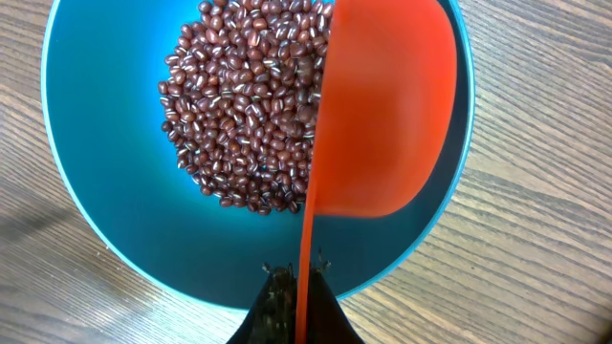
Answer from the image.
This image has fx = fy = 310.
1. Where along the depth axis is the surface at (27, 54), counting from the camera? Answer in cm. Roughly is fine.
That's 23 centimetres.
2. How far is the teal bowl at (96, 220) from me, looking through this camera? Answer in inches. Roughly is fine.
5 inches.
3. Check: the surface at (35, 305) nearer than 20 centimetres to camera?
nope
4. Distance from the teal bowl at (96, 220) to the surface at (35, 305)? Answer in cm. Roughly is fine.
About 22 centimetres, straight-line.
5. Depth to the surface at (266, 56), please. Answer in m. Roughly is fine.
Estimated at 0.16 metres.
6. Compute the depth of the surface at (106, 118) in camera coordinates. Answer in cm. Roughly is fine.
That's 15 centimetres.
